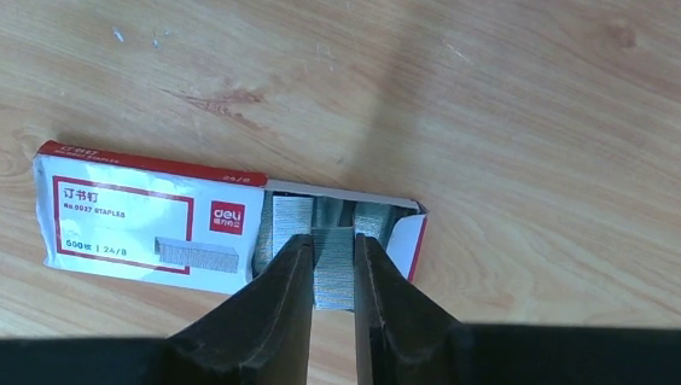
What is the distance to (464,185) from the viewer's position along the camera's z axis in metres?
0.161

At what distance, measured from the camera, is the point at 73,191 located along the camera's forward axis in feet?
0.499

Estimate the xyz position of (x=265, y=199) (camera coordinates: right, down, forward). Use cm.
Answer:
(-2.3, 0.2, 15.6)

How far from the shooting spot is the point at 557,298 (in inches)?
6.95

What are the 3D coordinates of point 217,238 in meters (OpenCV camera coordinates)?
(-0.037, 0.014, 0.157)

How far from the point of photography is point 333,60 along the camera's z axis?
0.485 feet

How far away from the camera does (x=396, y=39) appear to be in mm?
145

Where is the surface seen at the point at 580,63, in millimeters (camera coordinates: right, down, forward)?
(68, -36, 146)

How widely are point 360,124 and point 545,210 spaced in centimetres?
6.5

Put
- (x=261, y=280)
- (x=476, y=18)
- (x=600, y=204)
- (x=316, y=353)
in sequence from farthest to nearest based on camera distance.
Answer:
(x=316, y=353) → (x=600, y=204) → (x=476, y=18) → (x=261, y=280)

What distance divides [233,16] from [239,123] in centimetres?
3.1

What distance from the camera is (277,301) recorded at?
0.095 meters

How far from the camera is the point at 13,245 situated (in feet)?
0.571

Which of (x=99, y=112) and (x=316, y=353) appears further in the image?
(x=316, y=353)

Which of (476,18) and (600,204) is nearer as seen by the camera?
(476,18)

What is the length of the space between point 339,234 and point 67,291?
0.331 feet

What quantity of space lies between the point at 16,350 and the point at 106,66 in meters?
0.135

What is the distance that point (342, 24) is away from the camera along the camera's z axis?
14.4 centimetres

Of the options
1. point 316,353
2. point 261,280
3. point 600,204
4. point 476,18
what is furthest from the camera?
point 316,353

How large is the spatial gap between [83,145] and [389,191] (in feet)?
0.316

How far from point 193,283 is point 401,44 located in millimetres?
97

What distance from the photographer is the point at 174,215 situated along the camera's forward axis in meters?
0.155
